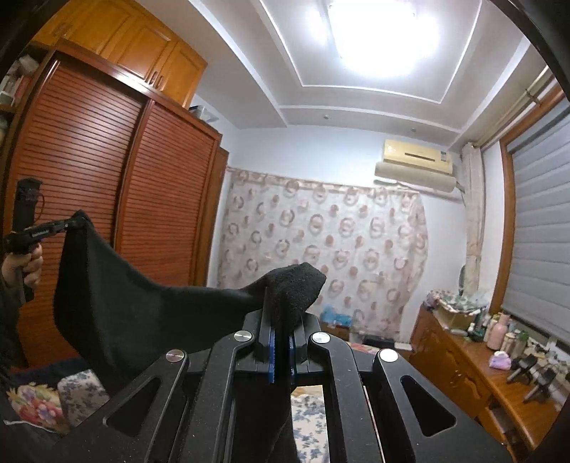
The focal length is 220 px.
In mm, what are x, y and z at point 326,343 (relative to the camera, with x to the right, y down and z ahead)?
(18, 40, 75)

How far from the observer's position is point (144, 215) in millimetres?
1091

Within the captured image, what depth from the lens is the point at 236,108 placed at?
2.133m

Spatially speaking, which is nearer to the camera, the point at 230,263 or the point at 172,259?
the point at 172,259

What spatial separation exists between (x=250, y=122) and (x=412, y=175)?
6.445ft

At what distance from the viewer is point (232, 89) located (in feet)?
5.819

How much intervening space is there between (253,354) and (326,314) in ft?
7.488

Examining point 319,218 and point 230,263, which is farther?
point 230,263

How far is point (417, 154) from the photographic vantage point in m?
1.787

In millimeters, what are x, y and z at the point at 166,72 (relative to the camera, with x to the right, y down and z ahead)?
(-758, -1104, 1021)

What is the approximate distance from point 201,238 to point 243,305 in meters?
1.634

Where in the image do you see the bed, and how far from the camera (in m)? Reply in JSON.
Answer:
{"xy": [310, 420], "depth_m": 0.457}

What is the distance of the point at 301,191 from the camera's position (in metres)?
2.359

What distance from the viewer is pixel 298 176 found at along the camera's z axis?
7.805 ft

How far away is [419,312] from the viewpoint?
189.5 centimetres

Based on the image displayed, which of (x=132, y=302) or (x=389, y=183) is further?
(x=389, y=183)

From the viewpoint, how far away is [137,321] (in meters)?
0.127

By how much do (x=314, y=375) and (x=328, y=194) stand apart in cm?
230.9
